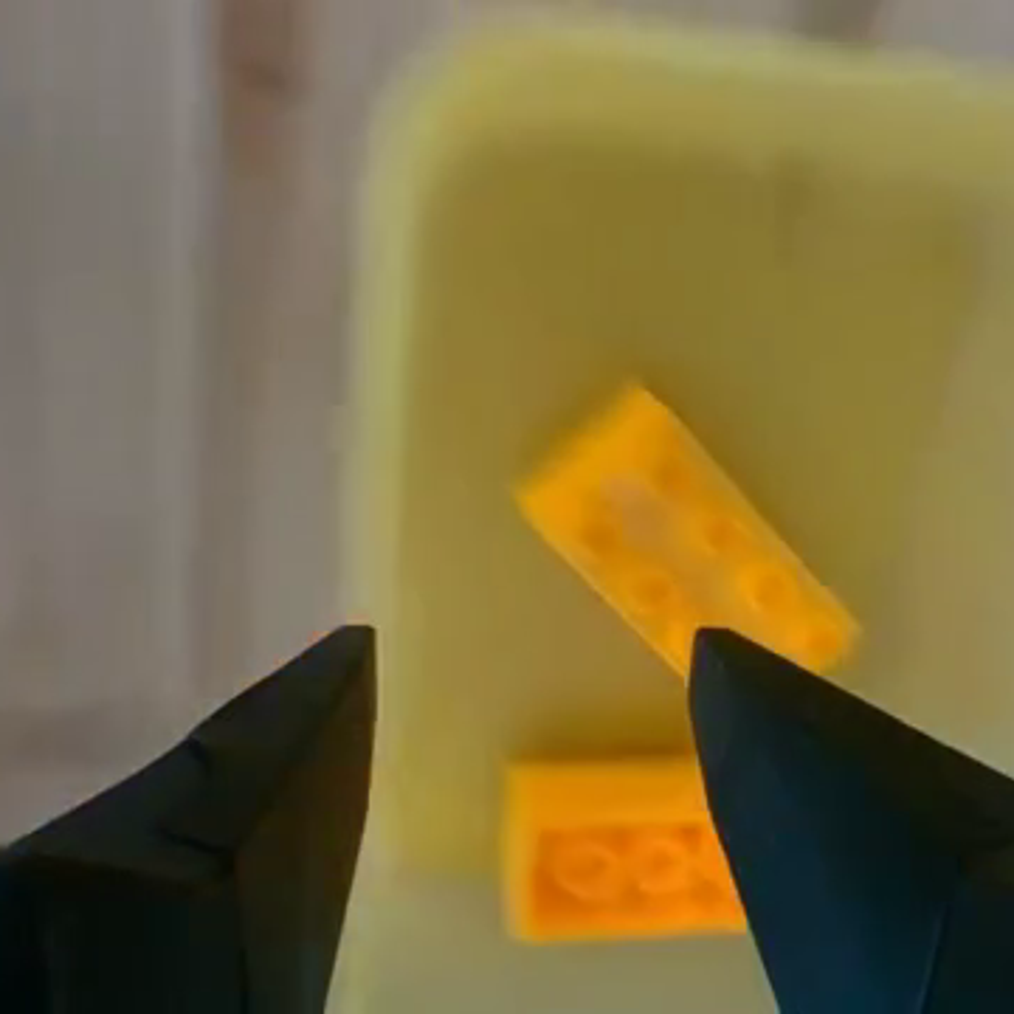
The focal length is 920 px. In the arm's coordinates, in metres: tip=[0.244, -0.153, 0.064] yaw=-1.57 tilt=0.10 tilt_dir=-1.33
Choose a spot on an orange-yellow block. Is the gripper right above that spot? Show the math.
Orange-yellow block: at (637, 508)
Going straight down, the gripper lands at: (479, 480)
Gap right in the image: about 0.029 m
Gap up in the image: about -0.002 m
Image right, in the arm's axes = (cos(yaw), sin(yaw)) = (cos(-1.57), sin(-1.57)) = (0.001, -1.000)
Image up, in the arm's axes = (-sin(yaw), cos(yaw)) = (1.000, 0.001)
Move = gap right * image right + gap up * image up = 0.029 * (0.001, -1.000) + (-0.002) * (1.000, 0.001) = (-0.002, -0.029) m
New position = tip + move = (0.244, -0.153) + (-0.002, -0.029) = (0.242, -0.182) m
Length of the move = sqrt((-0.002)^2 + (-0.029)^2) = 0.029 m
Lined up (within 0.02 m)? 0.029 >= 0.02, so no
